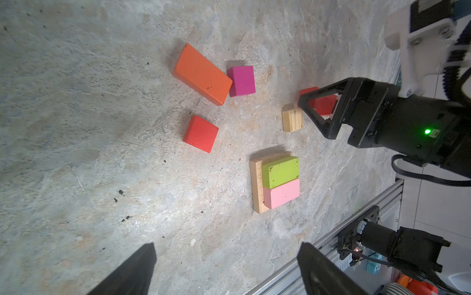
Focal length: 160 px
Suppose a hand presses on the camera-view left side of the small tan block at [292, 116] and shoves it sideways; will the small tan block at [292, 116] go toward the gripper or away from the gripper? away from the gripper
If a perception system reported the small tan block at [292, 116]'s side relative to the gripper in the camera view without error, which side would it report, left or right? right
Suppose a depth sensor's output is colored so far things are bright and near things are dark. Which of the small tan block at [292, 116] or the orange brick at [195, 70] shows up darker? the orange brick
